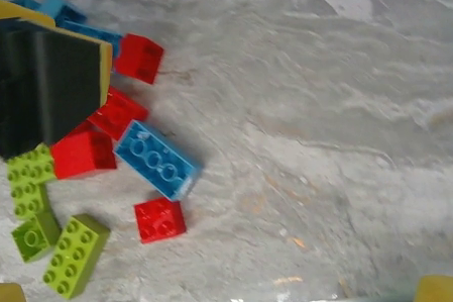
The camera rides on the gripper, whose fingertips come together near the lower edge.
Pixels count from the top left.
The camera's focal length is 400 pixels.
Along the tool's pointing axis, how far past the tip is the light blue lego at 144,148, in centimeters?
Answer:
20.9
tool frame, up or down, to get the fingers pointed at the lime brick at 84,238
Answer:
down
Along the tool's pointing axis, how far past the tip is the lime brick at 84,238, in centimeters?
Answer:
19.0
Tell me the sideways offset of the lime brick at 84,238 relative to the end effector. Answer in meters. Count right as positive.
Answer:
-0.108
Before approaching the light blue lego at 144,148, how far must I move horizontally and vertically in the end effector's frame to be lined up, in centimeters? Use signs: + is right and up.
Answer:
[-5.6, -5.9]
